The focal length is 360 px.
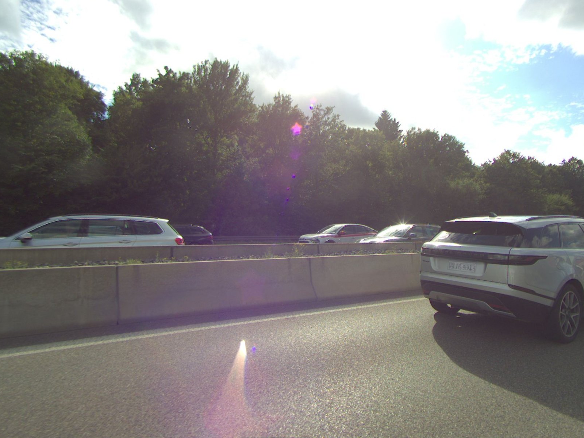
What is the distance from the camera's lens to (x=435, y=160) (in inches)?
2100

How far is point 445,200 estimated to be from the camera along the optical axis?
183 ft

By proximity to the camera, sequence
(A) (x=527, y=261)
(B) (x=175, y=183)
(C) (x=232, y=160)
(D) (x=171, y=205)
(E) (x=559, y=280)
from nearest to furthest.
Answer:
(A) (x=527, y=261) → (E) (x=559, y=280) → (D) (x=171, y=205) → (B) (x=175, y=183) → (C) (x=232, y=160)

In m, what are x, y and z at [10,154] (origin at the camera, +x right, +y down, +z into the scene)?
(-20.96, -4.58, 26.10)

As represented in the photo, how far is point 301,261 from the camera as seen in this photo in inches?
277

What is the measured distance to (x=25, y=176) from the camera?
29.1 m

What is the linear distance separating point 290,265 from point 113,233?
371 centimetres

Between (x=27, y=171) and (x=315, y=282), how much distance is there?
29019mm

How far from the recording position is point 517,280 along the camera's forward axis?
13.8 feet

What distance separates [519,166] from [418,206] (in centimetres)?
2467

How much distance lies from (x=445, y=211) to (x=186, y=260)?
5504cm

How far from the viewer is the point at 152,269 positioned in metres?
5.54

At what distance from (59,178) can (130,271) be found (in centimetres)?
2797

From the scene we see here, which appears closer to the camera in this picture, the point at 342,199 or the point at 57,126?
the point at 57,126

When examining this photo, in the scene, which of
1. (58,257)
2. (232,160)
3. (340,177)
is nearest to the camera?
(58,257)

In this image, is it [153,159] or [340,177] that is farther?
[340,177]

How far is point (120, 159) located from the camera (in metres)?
29.9

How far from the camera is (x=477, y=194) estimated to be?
57.1 m

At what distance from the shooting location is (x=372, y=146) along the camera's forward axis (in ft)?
155

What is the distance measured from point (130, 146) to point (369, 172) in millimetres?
28847

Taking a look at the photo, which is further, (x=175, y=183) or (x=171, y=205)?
(x=175, y=183)

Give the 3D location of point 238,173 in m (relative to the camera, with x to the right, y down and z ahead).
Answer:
(-5.80, -4.70, 38.65)

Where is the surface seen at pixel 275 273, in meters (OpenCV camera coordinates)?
(-0.31, 0.98, 6.73)
